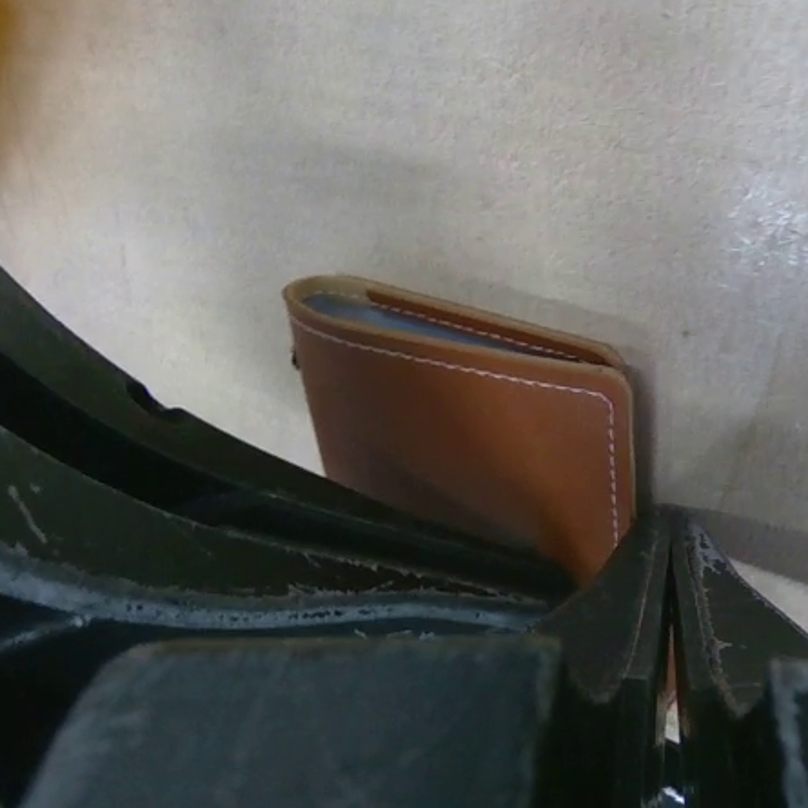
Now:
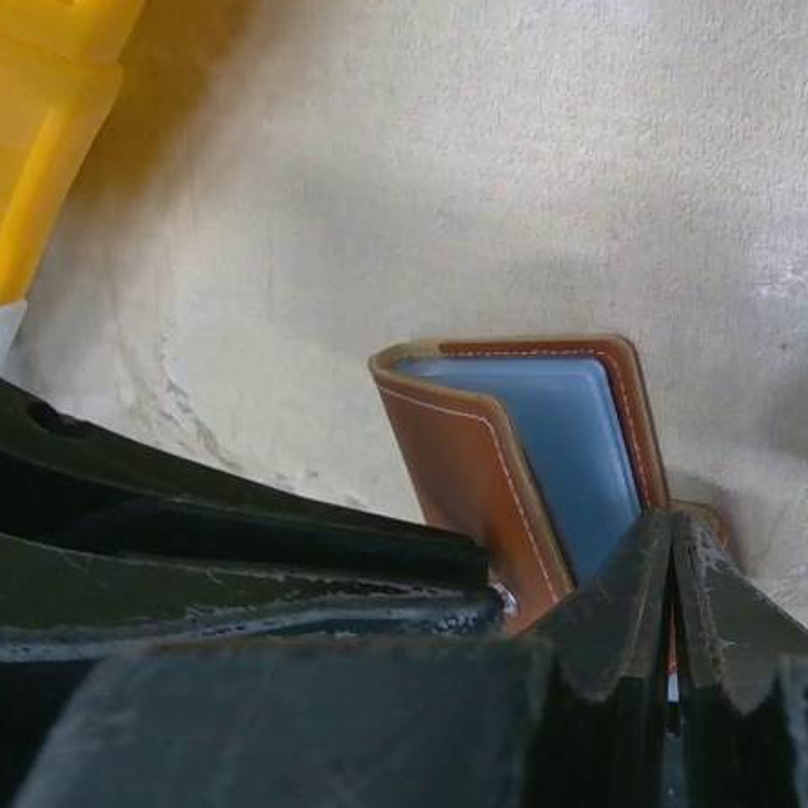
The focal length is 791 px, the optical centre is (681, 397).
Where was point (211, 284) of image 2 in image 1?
[62, 263]
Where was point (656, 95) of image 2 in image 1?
[518, 29]
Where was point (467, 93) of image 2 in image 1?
[305, 32]
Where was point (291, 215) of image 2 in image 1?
[134, 182]
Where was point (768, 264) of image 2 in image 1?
[662, 236]
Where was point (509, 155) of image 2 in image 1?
[360, 108]
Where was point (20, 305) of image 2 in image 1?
out of view
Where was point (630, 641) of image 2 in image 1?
on the gripper
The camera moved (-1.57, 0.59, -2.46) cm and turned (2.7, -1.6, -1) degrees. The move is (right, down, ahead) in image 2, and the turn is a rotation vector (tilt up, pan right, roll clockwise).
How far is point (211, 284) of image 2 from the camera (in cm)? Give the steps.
In image 1: (62, 263)
Lens distortion: too large to triangulate
Depth ≈ 24.2 cm
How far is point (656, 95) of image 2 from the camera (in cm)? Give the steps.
In image 1: (518, 29)
Lens distortion: small
Without the rotation = (518, 29) rotated by (-2.7, 1.6, 1) degrees = (550, 73)
Parallax in x = 550 − 656 = -106 px
Pixels from centre = 550 − 681 = -131 px
Depth = (focal length × move right − pixels from centre × move ahead) / parallax = (791 × (-1.57) − (-131) × (-2.46)) / (-106) = (-1241.87 − 322.26) / (-106) = -1564.13 / (-106) = 14.8 cm
